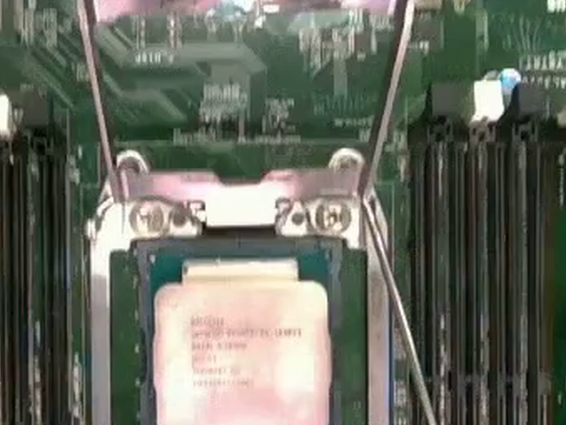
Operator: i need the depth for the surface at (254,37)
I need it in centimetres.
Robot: 17.0
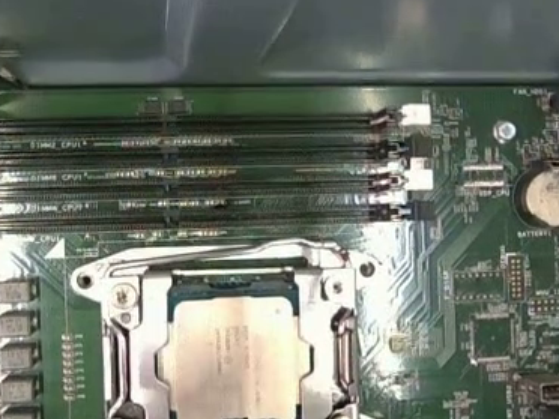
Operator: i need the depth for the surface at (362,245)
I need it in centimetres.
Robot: 20.7
